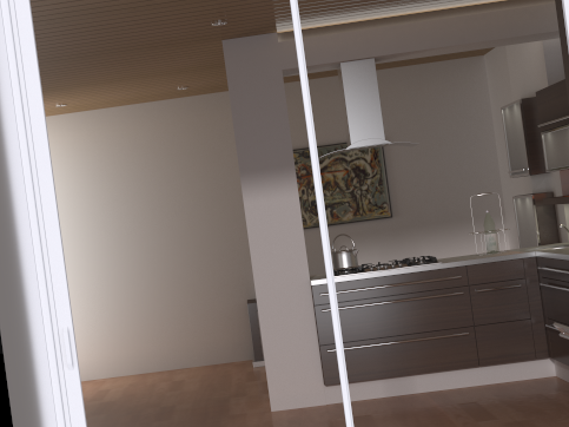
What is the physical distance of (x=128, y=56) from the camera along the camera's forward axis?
7.62 metres

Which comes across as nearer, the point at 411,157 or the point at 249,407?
the point at 249,407

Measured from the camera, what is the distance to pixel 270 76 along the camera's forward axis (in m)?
7.56

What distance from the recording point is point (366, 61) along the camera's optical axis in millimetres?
7658

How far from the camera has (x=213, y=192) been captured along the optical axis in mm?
10474

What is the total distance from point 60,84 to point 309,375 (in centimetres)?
314

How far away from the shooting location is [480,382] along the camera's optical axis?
7.60 meters

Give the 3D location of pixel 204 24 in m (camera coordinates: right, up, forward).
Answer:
(-0.53, 1.24, 6.85)

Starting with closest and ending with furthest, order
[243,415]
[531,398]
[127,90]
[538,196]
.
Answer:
[531,398], [243,415], [538,196], [127,90]

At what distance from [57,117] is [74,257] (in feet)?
4.68

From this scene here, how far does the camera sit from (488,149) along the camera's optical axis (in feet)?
34.7

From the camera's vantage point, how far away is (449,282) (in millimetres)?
7516

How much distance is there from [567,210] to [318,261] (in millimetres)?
3018

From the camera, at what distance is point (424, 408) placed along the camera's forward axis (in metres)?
7.01

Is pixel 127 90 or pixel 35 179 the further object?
pixel 127 90

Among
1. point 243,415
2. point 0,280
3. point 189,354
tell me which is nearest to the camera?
point 0,280

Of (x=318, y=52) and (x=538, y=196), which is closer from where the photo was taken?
(x=318, y=52)

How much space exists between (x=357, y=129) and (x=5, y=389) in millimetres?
4159

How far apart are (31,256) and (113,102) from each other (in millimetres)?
6150

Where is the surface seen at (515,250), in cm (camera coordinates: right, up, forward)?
(170, -28, 793)

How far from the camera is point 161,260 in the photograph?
10.4 m

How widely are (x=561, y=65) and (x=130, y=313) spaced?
4.79m

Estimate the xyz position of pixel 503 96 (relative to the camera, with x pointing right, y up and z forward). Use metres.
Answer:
(2.04, 1.10, 10.05)
